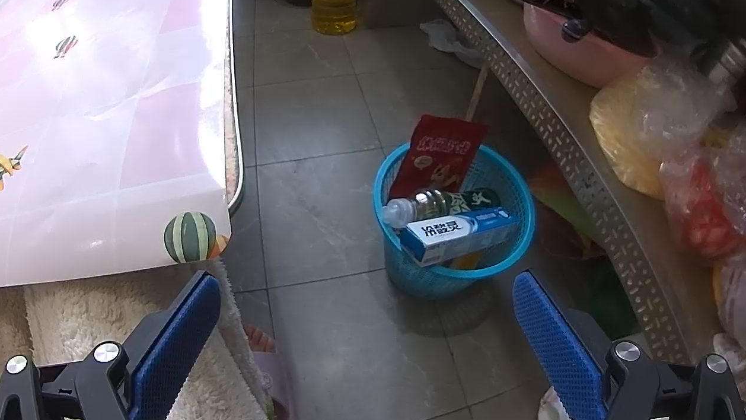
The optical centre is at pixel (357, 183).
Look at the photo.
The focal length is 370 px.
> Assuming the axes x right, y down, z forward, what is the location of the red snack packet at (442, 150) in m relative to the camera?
(0.112, -0.036, 0.554)
